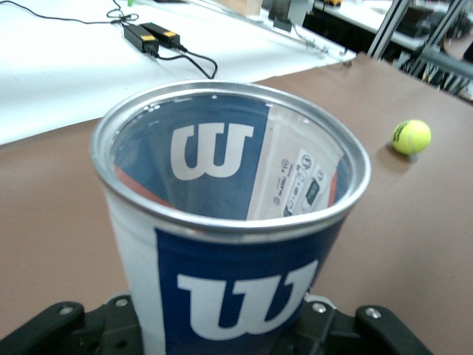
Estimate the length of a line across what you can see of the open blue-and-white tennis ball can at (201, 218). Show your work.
Physical size ≈ 5.9 cm
Edge pixels: (110, 218), (345, 218)
Size in the image = 345 - 110 = 235 px
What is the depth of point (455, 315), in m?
0.34
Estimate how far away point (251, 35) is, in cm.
102.6
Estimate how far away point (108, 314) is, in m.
0.11
